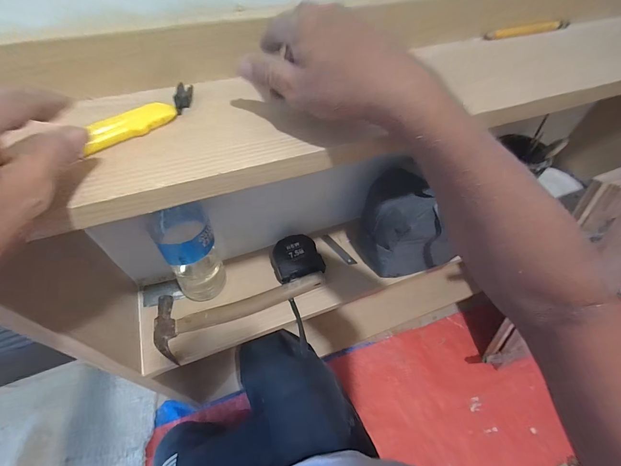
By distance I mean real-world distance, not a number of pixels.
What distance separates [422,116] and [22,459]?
44.76 inches

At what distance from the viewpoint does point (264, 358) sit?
0.629 meters

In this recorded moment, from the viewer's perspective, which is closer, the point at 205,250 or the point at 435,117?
the point at 435,117

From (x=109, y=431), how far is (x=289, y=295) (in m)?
0.700

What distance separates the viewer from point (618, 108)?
682mm

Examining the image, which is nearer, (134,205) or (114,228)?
(134,205)

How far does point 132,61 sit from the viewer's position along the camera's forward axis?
264 mm

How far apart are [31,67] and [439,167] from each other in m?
0.326

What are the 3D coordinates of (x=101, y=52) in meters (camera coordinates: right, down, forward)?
(-0.179, -0.155, 0.252)

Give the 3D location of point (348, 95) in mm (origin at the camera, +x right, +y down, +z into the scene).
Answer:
(25, -89, 189)

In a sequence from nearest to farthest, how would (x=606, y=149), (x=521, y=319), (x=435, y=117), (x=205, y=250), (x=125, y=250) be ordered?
(x=435, y=117) < (x=521, y=319) < (x=205, y=250) < (x=125, y=250) < (x=606, y=149)

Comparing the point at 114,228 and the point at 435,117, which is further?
the point at 114,228

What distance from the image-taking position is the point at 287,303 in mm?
512

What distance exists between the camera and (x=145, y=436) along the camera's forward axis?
30.24 inches

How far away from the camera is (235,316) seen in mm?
495

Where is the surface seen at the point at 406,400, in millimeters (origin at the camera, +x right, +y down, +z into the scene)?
(276, 480, 843)

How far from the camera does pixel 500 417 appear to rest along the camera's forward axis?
0.796 m

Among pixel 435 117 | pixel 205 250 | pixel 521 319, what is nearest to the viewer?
pixel 435 117

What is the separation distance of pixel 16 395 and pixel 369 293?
102.7 cm

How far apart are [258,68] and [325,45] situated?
2.48 inches

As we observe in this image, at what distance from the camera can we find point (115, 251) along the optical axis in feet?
1.487

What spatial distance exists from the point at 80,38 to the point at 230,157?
0.161 metres

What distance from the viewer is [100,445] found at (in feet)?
2.486
